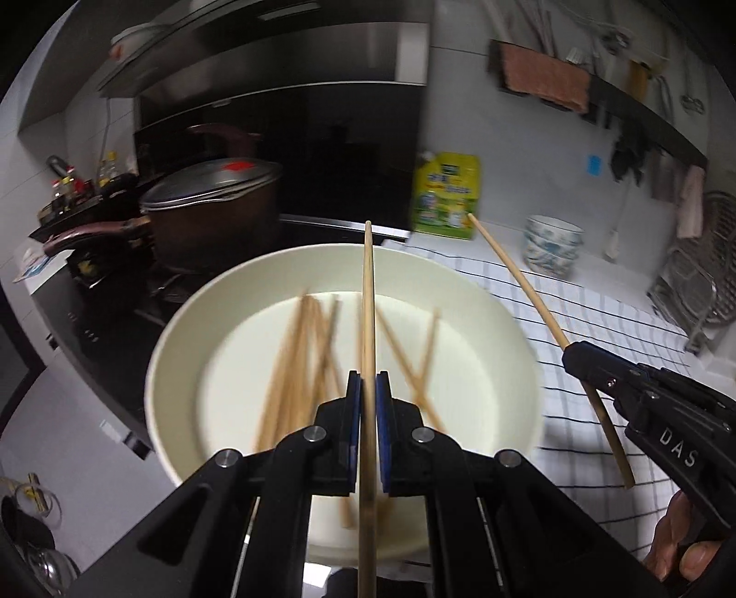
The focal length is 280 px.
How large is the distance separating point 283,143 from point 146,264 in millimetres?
368

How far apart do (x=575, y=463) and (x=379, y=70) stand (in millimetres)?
616

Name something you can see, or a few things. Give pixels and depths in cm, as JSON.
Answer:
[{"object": "wide cream round basin", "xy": [193, 322], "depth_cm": 21.4}, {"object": "lidded dark pot", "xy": [216, 203], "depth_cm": 24.4}]

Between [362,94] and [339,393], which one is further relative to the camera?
[362,94]

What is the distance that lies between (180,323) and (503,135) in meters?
0.600

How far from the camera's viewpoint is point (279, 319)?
0.286 m

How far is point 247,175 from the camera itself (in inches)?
10.42

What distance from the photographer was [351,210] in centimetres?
54.2

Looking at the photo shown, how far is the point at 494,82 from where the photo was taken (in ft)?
1.217

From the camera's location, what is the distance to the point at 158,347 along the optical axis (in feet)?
0.545

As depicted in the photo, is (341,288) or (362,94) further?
(362,94)

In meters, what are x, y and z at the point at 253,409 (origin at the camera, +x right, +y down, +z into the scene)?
(-0.091, 0.080, 0.201)

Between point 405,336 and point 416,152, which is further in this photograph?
point 416,152

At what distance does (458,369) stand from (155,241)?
37.3 centimetres

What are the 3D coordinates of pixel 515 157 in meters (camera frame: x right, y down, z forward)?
(0.297, -0.304, 0.450)

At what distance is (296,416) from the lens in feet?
0.640

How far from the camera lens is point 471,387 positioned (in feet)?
0.760

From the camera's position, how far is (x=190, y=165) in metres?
0.565
